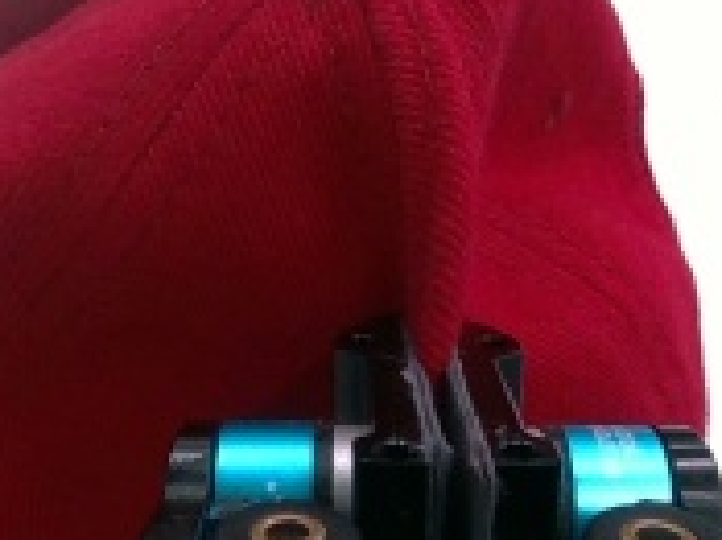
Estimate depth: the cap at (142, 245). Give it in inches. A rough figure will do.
4 in.

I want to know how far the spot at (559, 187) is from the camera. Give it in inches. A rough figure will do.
5 in.

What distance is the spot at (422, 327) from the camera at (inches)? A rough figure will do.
4 in.

